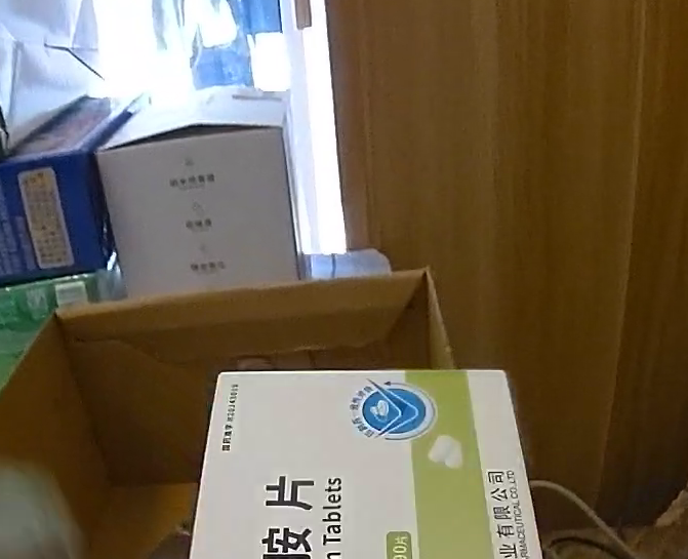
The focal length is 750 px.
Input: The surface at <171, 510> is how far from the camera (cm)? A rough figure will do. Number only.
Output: 43
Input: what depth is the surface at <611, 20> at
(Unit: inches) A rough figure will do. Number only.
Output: 26
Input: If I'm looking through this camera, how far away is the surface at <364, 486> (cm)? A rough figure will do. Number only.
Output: 13
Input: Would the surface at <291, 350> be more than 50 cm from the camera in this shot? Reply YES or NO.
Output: NO.
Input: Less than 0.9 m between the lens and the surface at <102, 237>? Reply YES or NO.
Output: YES.
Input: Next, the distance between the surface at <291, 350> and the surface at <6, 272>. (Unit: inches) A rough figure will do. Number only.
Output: 10
